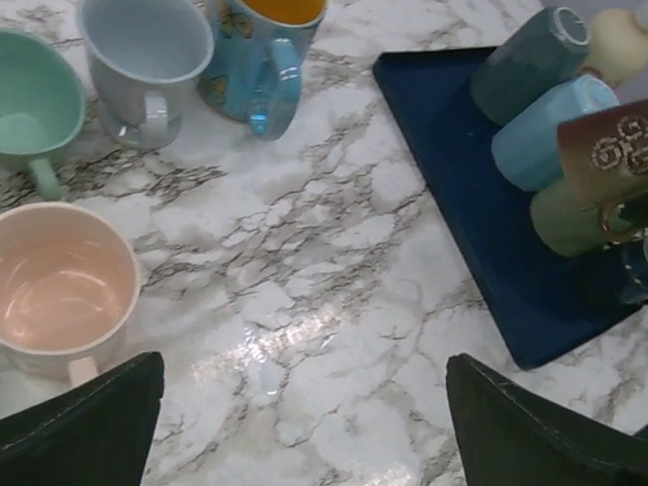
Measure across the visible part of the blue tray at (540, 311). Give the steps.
Physical size ≈ 36.4 cm
Edge pixels: (424, 53), (580, 343)
Apparent size = sqrt((580 - 424)^2 + (343 - 53)^2) = 329 px
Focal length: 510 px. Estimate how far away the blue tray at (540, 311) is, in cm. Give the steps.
Distance = focal length * physical size / apparent size = 510 * 36.4 / 329 = 56.4 cm
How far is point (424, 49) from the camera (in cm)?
57.9
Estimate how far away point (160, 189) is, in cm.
40.1
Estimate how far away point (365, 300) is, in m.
0.44
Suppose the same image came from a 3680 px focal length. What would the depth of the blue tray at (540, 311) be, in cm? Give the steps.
Distance = focal length * physical size / apparent size = 3680 * 36.4 / 329 = 407.1 cm
